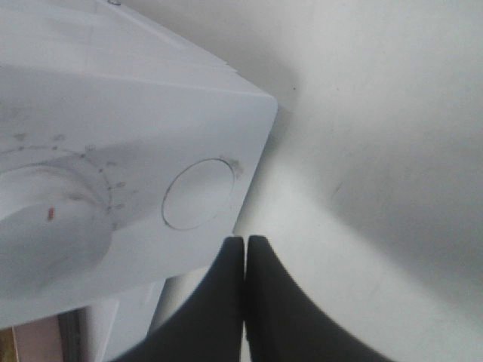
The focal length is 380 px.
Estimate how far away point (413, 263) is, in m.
0.14
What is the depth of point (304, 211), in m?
0.17
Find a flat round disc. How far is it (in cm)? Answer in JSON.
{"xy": [198, 194], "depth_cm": 15.4}
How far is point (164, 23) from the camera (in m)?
0.25
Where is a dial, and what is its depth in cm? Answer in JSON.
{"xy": [45, 227], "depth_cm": 9.9}
